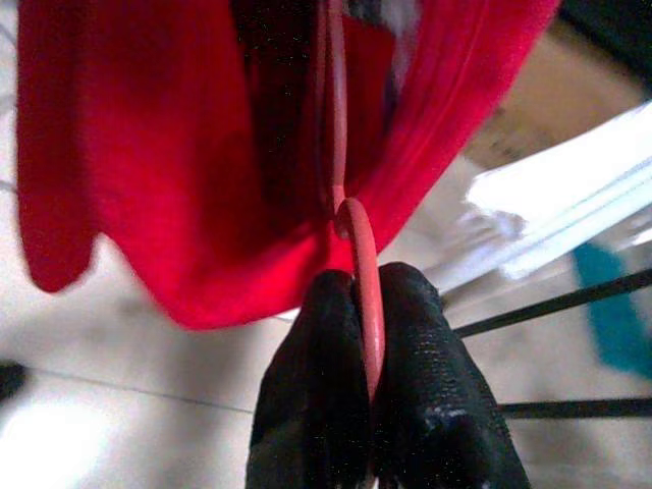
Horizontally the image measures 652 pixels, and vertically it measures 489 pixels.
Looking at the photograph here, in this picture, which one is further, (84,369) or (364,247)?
(84,369)

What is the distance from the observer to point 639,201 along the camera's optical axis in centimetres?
50.9

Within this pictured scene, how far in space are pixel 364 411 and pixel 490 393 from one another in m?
0.02

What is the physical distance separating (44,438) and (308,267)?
69.4 centimetres

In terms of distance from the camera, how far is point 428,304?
0.237 ft

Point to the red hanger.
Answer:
[360, 256]

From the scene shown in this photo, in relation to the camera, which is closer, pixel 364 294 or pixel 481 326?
pixel 364 294

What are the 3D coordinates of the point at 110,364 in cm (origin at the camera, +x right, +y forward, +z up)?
(-36.2, 68.7, -20.8)

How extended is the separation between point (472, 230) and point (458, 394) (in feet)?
1.75

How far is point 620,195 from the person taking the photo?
506 mm

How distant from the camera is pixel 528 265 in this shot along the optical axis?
0.61 meters

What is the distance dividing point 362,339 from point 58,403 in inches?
29.45

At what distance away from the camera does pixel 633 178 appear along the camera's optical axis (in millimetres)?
485

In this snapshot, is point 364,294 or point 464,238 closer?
point 364,294

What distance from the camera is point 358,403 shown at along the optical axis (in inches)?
2.39

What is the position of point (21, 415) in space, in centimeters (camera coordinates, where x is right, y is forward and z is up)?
(-45.6, 61.4, -26.2)

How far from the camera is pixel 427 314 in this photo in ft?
0.23

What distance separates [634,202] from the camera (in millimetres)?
510
